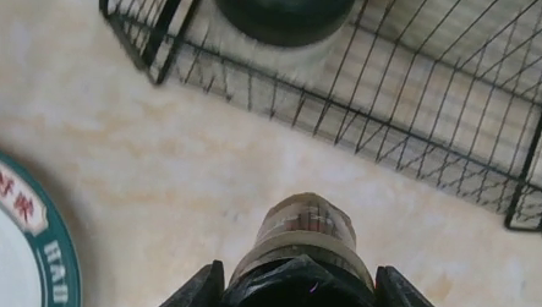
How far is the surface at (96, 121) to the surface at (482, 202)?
about 25.3 centimeters
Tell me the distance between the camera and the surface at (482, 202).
about 33.7 centimeters
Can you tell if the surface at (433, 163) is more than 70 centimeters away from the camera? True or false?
false
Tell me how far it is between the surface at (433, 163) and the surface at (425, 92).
about 4.7 centimeters
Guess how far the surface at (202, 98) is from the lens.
about 34.5 centimeters
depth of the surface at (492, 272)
about 32.9 centimeters
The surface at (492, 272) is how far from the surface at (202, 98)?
about 21.9 centimeters
